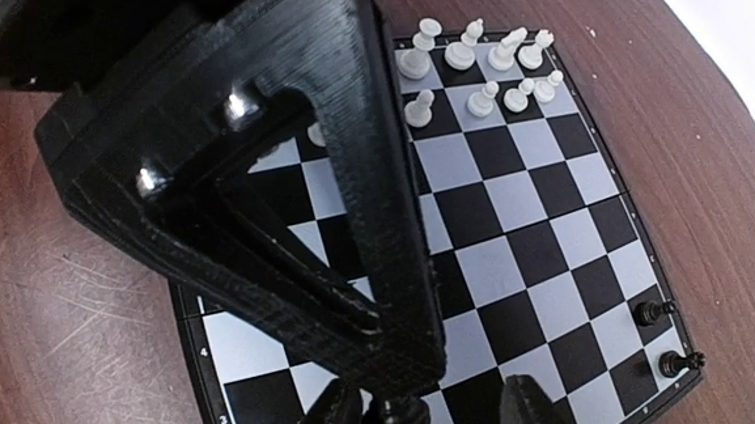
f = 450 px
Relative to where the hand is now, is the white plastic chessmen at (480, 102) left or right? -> right
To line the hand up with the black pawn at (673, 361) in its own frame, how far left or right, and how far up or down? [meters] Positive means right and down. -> 0.148, 0.113
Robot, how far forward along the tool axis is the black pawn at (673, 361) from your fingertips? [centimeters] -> 9.2
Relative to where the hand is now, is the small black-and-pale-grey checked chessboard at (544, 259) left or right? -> right
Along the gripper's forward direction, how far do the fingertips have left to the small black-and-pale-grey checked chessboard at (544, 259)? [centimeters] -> 13.3
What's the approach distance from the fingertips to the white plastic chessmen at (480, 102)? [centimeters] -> 19.2
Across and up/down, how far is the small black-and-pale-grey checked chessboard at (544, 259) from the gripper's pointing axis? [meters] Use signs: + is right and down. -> 0.064, 0.058
